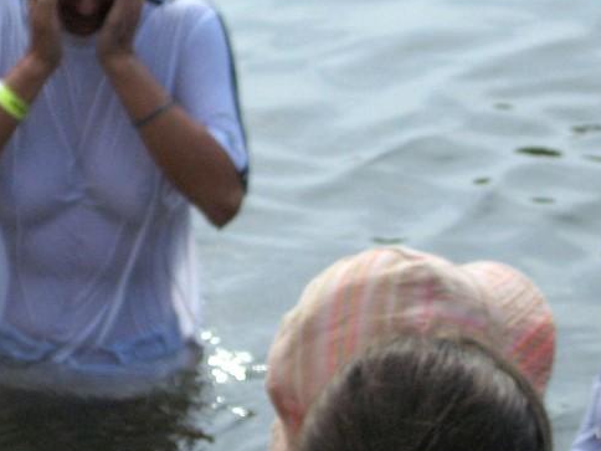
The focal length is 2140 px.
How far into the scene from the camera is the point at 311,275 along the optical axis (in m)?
7.48

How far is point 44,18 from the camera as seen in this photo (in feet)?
17.3

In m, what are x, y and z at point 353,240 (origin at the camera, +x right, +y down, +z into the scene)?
(0.19, 0.05, 7.66)

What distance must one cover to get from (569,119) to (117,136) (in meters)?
3.52

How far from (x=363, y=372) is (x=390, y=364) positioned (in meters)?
0.03

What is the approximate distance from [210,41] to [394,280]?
100 inches

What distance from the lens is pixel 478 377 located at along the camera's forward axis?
247cm

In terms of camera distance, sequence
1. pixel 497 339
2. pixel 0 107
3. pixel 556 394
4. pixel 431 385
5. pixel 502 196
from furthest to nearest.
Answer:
pixel 502 196, pixel 556 394, pixel 0 107, pixel 497 339, pixel 431 385

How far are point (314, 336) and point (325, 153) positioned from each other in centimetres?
545

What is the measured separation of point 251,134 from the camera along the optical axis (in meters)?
8.73

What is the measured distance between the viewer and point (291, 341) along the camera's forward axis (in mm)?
3069

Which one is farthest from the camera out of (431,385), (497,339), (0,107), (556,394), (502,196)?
(502,196)

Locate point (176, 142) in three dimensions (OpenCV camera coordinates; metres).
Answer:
(-0.31, -0.21, 5.34)

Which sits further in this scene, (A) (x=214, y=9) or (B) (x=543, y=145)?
(B) (x=543, y=145)

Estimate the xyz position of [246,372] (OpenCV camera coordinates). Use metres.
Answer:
(-0.17, 0.46, 6.68)

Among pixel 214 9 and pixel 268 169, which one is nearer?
pixel 214 9

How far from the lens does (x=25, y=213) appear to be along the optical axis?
220 inches

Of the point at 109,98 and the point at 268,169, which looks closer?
the point at 109,98

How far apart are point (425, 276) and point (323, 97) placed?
19.8 ft

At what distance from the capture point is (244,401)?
6449 mm

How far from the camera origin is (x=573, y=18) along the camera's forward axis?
987 centimetres

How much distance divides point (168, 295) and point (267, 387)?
9.36 feet

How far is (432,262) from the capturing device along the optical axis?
3.03 meters
